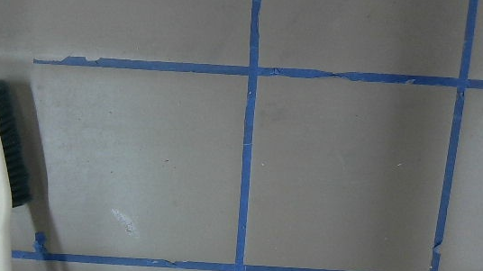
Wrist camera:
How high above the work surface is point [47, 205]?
Its height is 0.0 in.
